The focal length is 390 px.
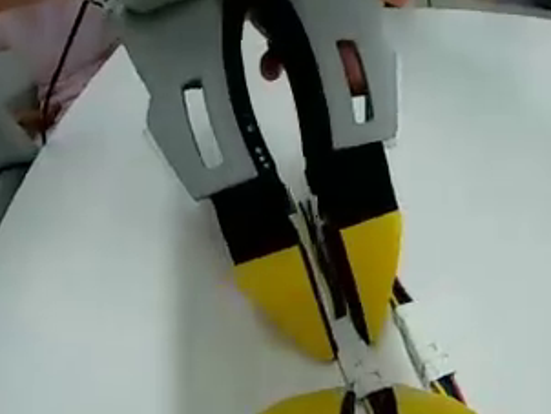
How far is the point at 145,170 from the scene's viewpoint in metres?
0.247

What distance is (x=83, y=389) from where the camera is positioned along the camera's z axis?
0.138 m

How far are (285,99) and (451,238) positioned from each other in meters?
0.179

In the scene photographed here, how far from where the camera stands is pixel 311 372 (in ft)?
0.440

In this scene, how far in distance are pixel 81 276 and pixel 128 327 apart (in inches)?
1.91

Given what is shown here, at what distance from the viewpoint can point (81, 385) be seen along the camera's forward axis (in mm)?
139

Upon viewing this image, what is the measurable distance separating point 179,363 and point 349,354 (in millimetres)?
68

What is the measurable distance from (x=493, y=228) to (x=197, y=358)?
153mm

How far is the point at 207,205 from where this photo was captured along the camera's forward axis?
0.212 meters

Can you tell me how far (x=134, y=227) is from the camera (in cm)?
20.8

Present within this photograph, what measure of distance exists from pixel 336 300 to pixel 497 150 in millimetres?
160

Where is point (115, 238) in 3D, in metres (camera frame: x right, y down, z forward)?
(-0.090, 0.016, 0.203)

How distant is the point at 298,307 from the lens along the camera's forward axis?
0.121m

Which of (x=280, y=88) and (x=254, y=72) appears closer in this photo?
(x=280, y=88)

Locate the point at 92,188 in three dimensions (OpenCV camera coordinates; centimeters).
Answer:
(-12.6, -1.3, 24.2)

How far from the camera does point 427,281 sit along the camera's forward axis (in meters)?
0.156

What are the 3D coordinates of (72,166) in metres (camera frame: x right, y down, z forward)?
(-0.159, -0.031, 0.268)

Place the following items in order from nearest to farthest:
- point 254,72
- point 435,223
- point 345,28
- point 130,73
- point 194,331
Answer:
point 345,28, point 194,331, point 435,223, point 254,72, point 130,73

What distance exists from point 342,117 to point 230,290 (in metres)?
0.092

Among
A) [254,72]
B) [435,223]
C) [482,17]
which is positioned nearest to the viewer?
[435,223]

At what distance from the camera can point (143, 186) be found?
0.233 metres

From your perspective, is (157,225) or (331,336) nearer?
(331,336)

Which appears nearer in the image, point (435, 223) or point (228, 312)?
point (228, 312)
